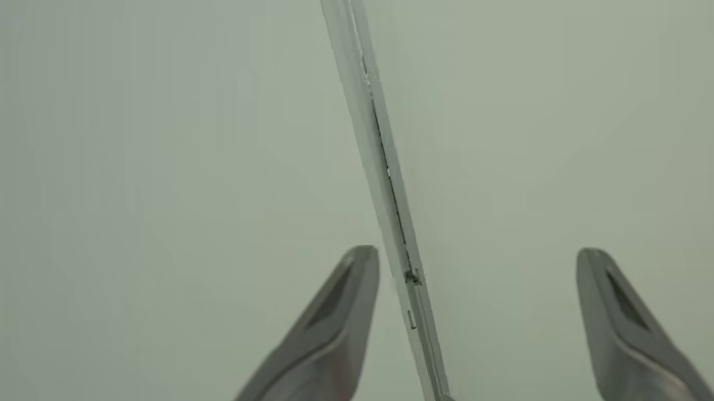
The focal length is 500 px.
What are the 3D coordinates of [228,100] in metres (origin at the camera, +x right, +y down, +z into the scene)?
(-0.149, -0.121, 0.654)

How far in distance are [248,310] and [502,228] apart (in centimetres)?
39.4

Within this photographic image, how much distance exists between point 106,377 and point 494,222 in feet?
1.78

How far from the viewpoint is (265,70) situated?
2.275 feet

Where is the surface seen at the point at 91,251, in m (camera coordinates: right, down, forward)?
(-0.254, 0.051, 0.541)

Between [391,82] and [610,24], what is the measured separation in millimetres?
353

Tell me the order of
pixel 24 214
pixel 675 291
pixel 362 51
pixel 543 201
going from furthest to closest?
pixel 362 51 → pixel 543 201 → pixel 675 291 → pixel 24 214

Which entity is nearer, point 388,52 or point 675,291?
point 675,291

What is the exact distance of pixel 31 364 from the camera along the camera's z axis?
1.627ft

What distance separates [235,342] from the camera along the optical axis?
2.079ft

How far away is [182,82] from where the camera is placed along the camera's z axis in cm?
61.2

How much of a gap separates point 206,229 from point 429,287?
422 millimetres

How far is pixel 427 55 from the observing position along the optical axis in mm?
781

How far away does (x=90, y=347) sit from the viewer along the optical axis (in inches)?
20.90

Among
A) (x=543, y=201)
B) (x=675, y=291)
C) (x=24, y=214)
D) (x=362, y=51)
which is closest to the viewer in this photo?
(x=24, y=214)

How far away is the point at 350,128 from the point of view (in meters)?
0.80

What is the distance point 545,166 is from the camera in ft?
2.30

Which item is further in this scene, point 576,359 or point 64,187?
point 576,359

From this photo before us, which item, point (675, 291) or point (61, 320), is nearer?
point (61, 320)

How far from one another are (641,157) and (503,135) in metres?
0.20

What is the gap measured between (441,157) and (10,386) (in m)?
0.60

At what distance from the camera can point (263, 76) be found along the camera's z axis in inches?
27.19

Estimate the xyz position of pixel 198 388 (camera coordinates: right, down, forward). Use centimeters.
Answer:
(-17.7, 21.4, 59.8)
